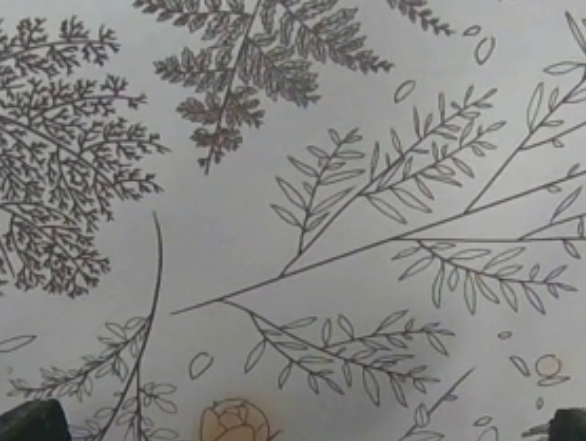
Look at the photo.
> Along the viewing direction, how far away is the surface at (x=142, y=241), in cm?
The depth is 16.8 cm.
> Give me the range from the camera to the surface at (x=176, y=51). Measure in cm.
15.7 cm from the camera.
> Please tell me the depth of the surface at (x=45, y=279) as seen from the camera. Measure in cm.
The depth is 16.9 cm.
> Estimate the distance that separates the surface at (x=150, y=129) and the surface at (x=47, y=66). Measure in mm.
I get 21 mm.
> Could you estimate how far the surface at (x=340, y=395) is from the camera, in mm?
Roughly 183 mm from the viewpoint.
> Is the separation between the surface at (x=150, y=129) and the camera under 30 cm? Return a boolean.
True
